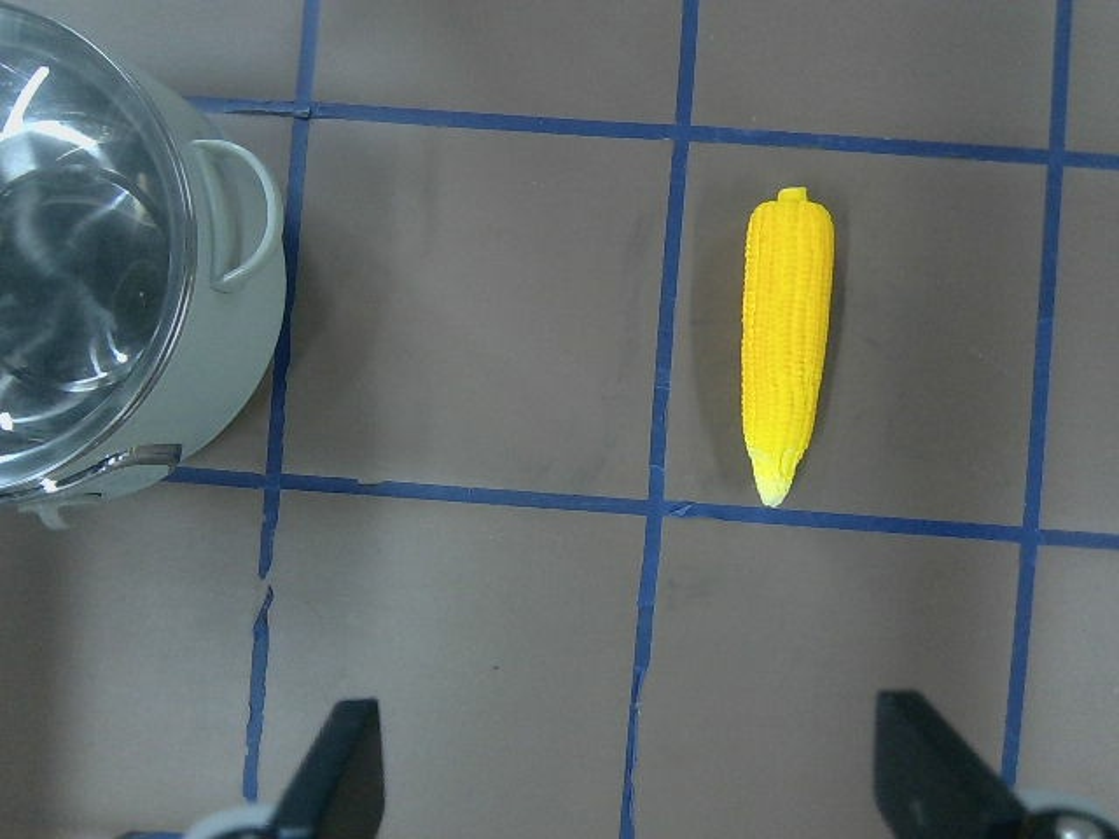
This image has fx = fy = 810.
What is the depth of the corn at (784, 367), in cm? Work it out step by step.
Actual size ≈ 18.8 cm
Opposite edges: (780, 502), (791, 188)
Size in pixels = √((791 - 780)² + (502 - 188)²) = 314 px
Depth = focal length · actual size / size in pixels = 810 · 18.8 / 314 = 48.5 cm
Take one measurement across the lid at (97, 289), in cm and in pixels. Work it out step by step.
Actual size ≈ 19.0 cm
Opposite edges: (97, 49), (97, 444)
Size in pixels = 444 - 49 = 395 px
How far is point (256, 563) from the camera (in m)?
0.526
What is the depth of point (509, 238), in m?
0.518
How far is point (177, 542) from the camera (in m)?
0.526
